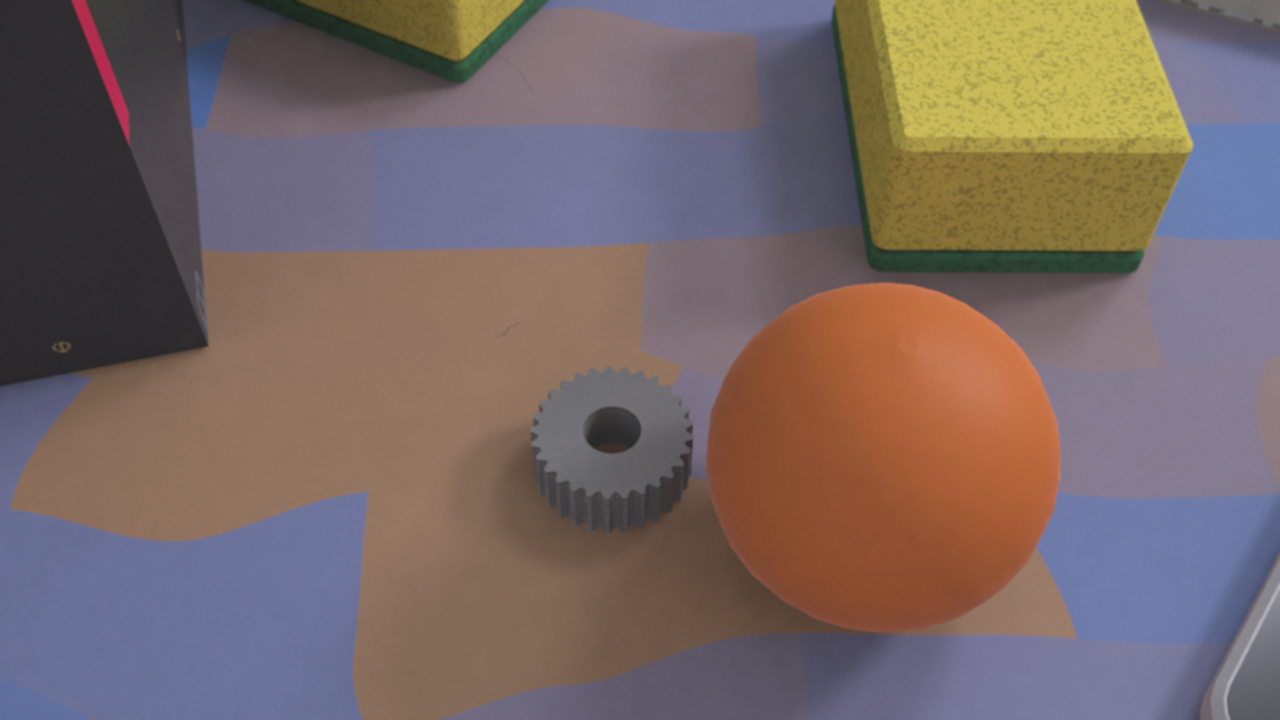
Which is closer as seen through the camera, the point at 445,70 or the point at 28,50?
the point at 28,50

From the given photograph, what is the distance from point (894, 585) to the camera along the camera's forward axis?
19.0 cm

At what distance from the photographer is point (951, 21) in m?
0.27

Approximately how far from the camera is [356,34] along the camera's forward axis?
0.32m

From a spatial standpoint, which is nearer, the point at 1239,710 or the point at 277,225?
the point at 1239,710

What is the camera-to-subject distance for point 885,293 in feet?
0.66

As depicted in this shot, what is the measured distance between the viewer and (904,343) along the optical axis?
0.19m

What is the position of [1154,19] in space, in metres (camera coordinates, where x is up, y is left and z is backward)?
(0.088, -0.133, -0.333)

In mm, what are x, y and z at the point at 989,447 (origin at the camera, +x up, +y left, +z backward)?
(-13, -50, -186)

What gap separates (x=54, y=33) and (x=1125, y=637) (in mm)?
202

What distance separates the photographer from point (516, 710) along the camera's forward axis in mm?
214

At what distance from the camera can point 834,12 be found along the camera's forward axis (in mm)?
325

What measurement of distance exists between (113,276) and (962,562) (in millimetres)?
161

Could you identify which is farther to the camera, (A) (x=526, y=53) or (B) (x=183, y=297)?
(A) (x=526, y=53)

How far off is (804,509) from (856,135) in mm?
128

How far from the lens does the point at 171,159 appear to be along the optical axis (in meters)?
0.26

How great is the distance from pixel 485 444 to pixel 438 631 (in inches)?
1.56
